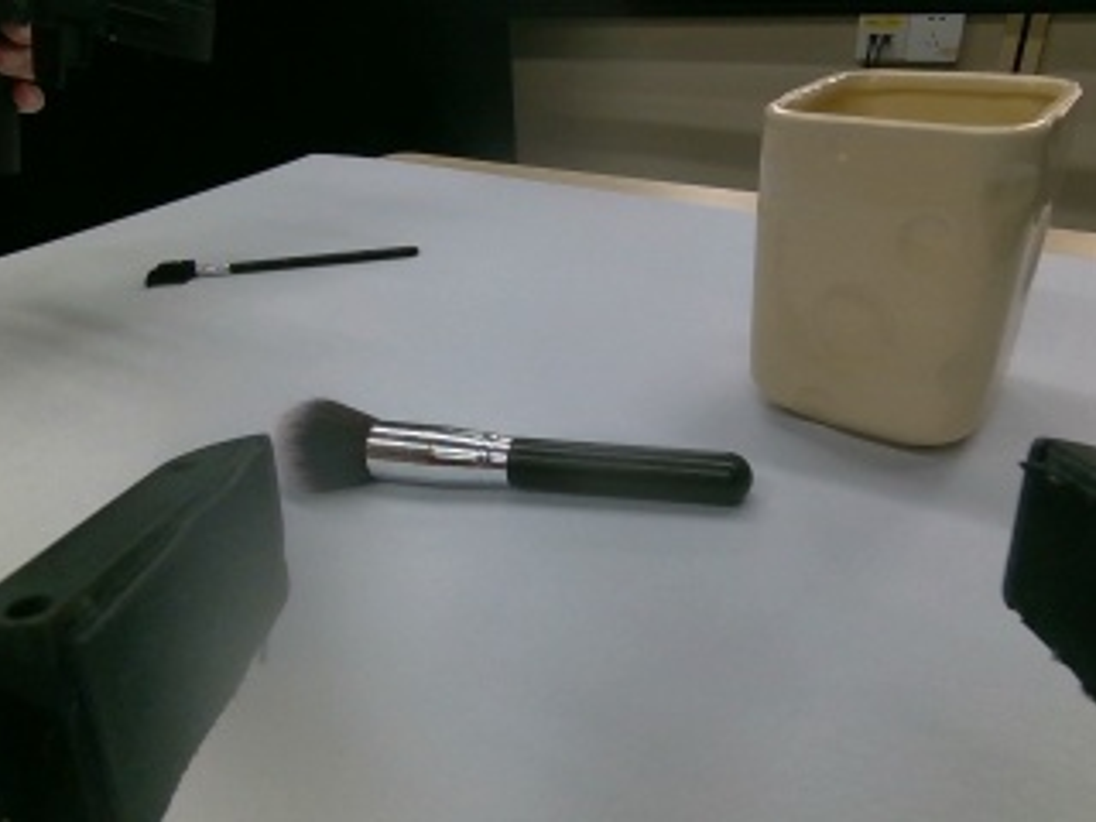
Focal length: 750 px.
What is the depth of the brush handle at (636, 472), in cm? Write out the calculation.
Real size ≈ 7.9 cm
Endpoints: (508, 462), (750, 481)
Size in pixels = √((750 − 508)² + (481 − 462)²) = 243 px
Distance from the camera = focal length × real size / size in pixels = 750 × 7.9 / 243 = 24.4 cm
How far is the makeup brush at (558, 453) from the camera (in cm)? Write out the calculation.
Real size ≈ 15.4 cm
Endpoints: (285, 442), (743, 461)
Size in pixels = √((743 − 285)² + (461 − 442)²) = 458 px
Distance from the camera = focal length × real size / size in pixels = 750 × 15.4 / 458 = 25.2 cm
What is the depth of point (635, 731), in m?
0.177
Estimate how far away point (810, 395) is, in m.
0.266
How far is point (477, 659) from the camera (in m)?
0.198
